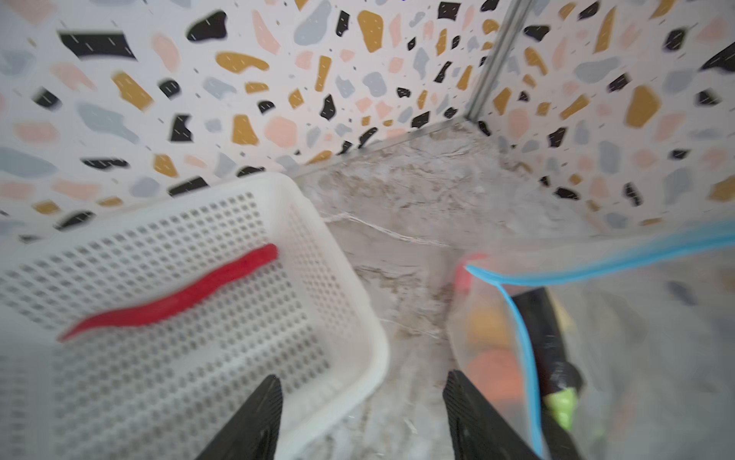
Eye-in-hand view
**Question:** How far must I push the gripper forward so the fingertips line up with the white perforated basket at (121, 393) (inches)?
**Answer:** 4.7 inches

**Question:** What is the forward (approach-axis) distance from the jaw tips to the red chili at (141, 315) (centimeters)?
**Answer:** 17.4 centimeters

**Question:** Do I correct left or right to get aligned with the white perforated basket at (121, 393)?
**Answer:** Left

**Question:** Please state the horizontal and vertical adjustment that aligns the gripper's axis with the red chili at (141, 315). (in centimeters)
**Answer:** Left by 25.3 centimeters, down by 11.7 centimeters

